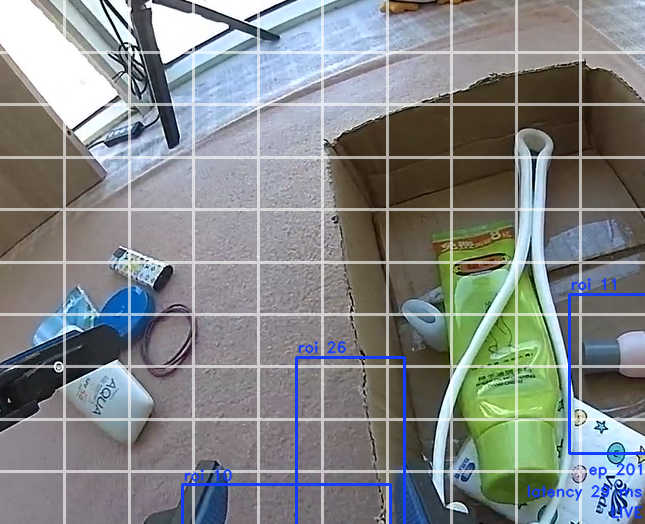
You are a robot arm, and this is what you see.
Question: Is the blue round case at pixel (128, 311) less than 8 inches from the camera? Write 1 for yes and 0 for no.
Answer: 0

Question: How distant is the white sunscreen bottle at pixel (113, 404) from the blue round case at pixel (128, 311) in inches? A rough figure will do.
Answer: A straight line from the blue round case at pixel (128, 311) to the white sunscreen bottle at pixel (113, 404) would be 3 inches long.

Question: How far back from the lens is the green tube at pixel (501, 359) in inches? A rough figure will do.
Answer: The scene depth at the green tube at pixel (501, 359) is 7 inches.

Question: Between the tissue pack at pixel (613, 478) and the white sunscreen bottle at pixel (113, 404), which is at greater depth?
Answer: Measured from the camera, the farther of the tissue pack at pixel (613, 478) and the white sunscreen bottle at pixel (113, 404) is the white sunscreen bottle.

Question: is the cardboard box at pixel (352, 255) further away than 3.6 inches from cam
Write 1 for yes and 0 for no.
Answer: 1

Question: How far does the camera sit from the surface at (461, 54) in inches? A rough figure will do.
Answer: The estimated depth of the surface at (461, 54) from the camera is 14 inches.

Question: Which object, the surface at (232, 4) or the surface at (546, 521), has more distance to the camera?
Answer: Between the surface at (232, 4) and the surface at (546, 521), the greater distance from the camera belongs to the surface at (232, 4).

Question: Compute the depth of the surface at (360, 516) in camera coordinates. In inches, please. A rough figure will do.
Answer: The distance between the camera and the surface at (360, 516) comes out to 7 inches.

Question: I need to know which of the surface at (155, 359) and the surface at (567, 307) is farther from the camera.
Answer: Given the surface at (155, 359) and the surface at (567, 307), the farther one from the lens is the surface at (155, 359).

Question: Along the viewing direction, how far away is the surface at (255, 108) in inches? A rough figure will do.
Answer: Relative to the camera, the surface at (255, 108) sits at a depth of 17 inches.

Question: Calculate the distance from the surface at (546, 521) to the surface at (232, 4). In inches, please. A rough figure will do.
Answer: The surface at (232, 4) lies at a distance from the surface at (546, 521) of about 24 inches.

